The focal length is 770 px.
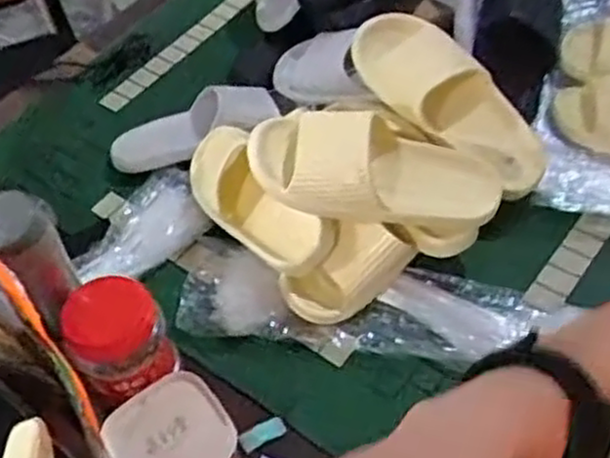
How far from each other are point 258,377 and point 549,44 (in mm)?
584

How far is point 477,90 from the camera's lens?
893mm

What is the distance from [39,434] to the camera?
0.604 meters

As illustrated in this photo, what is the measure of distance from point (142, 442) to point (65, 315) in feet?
0.449

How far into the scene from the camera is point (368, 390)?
2.578 feet

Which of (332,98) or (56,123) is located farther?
(56,123)

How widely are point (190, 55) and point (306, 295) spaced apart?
49.9cm

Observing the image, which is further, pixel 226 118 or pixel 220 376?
pixel 226 118

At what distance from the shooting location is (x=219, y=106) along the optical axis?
1005 mm

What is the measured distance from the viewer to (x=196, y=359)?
0.827m

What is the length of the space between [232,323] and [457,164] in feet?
0.994

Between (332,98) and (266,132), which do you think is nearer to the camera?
(266,132)

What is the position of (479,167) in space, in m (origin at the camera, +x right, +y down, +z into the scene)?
(0.196, -0.069, 0.868)

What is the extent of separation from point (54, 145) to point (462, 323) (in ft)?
2.131

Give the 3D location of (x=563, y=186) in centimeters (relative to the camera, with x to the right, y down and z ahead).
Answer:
(30.1, -5.0, 90.0)

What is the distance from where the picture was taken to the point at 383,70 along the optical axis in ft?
3.031

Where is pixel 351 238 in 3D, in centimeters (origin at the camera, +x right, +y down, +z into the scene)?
(5.0, 1.1, 82.6)

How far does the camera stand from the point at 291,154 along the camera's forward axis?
81.1cm

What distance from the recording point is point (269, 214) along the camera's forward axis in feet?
2.737

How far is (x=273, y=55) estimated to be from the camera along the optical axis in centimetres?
115.0

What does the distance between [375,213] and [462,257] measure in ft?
0.432

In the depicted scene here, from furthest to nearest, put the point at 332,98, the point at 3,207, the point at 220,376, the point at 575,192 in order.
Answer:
the point at 332,98 > the point at 575,192 > the point at 220,376 > the point at 3,207

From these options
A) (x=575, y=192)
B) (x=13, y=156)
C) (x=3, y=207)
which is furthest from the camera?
(x=13, y=156)
